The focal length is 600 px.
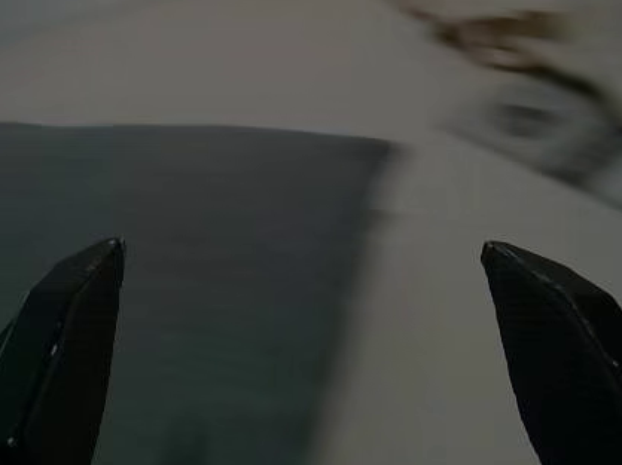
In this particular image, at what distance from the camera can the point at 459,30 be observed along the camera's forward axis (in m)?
0.556

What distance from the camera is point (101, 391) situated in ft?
0.308

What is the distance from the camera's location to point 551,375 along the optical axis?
3.67 inches

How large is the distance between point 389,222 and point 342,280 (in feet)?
0.233

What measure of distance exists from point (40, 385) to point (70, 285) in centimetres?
1.8

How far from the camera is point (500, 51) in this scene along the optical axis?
20.99 inches

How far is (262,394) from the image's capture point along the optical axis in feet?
0.827

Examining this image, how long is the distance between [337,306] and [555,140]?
0.243m

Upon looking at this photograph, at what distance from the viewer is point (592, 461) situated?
0.274 ft

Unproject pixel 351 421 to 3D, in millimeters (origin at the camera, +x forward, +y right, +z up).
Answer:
(259, 16, -77)

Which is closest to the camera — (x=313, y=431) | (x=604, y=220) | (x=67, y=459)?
(x=67, y=459)

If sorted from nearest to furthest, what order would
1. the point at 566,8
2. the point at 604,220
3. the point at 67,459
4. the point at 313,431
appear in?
the point at 67,459 → the point at 313,431 → the point at 604,220 → the point at 566,8

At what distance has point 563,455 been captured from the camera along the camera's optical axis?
0.297 ft

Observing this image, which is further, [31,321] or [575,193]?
[575,193]

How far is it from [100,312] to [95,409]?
0.014 m

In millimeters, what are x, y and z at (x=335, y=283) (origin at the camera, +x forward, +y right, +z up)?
(309, 12, -25)

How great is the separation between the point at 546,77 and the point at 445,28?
0.110 m

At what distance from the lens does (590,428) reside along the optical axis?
0.084m

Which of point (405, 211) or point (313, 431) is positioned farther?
point (405, 211)

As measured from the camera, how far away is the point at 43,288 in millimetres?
85

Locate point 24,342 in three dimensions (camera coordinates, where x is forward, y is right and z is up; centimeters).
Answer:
(7.6, -3.7, -1.4)

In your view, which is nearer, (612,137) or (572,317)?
(572,317)

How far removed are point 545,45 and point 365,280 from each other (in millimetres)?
304
